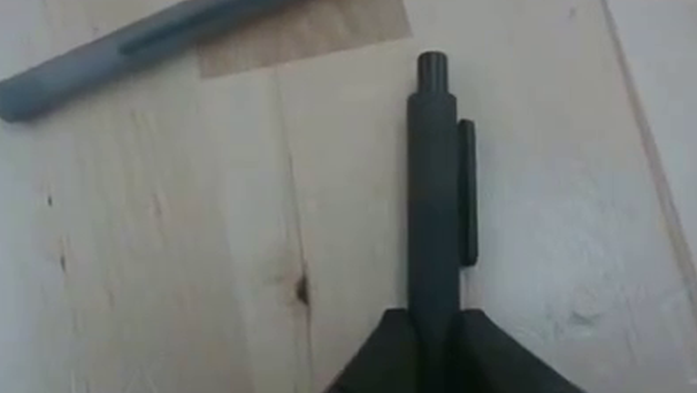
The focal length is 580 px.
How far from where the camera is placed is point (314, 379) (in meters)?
0.081

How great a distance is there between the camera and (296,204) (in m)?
0.087

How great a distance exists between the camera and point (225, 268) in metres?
0.088

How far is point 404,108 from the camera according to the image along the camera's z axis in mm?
88

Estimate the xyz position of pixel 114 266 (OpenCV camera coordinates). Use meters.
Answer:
(-0.035, 0.011, 0.088)

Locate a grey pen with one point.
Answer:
[214, 6]

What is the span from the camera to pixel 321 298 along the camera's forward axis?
8.3cm

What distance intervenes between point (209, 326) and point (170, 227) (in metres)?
0.017

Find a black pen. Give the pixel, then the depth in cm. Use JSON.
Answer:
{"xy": [434, 167], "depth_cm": 8.4}

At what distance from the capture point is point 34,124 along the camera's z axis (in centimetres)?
9.5

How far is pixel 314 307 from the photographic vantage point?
0.083m

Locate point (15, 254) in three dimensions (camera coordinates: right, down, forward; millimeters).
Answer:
(-52, 9, 90)

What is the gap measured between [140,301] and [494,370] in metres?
0.052

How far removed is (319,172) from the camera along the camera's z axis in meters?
0.088

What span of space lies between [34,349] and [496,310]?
6.9cm
